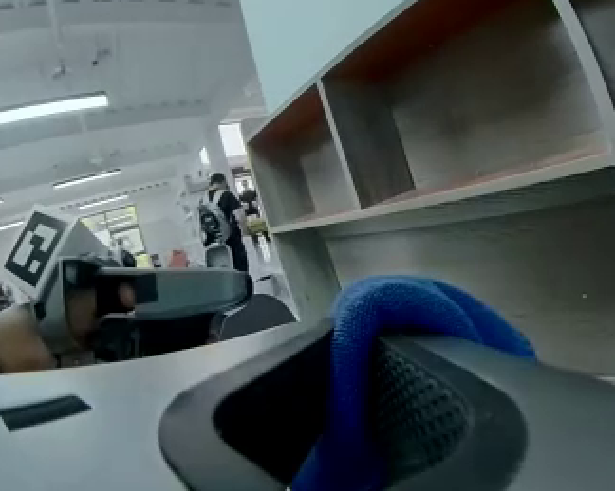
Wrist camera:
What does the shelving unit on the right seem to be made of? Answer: Wood or wood-look board
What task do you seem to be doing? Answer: Handling a blue cloth at a desk
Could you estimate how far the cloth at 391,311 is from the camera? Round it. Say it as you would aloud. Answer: ten centimetres
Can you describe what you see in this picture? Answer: A gripper holds a blue cloth over a pale desk with empty shelves on the right, while another gripper-like device with a black-and-white marker is on the left and a person with a backpack stands in the background.
